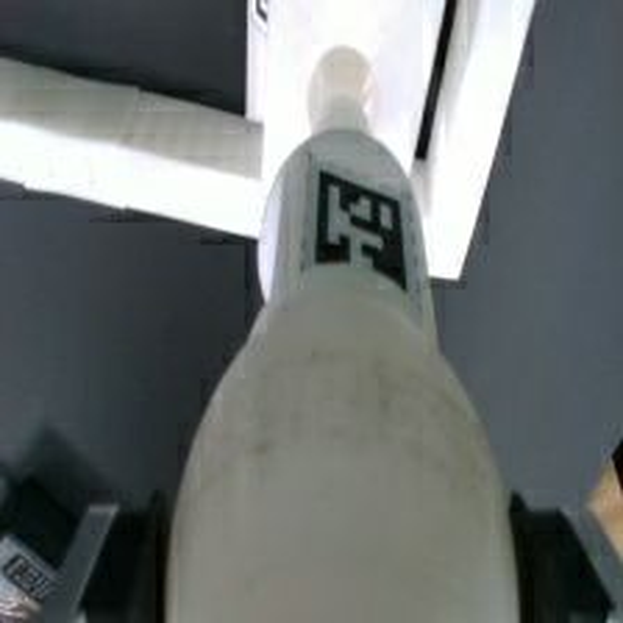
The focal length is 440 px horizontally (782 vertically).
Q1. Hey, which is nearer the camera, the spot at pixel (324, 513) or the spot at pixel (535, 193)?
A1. Should be the spot at pixel (324, 513).

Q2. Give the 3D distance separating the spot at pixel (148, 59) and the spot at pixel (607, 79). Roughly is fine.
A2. Straight line: 23 cm.

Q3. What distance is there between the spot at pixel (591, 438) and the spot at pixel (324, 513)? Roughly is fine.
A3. Somewhere around 32 cm.

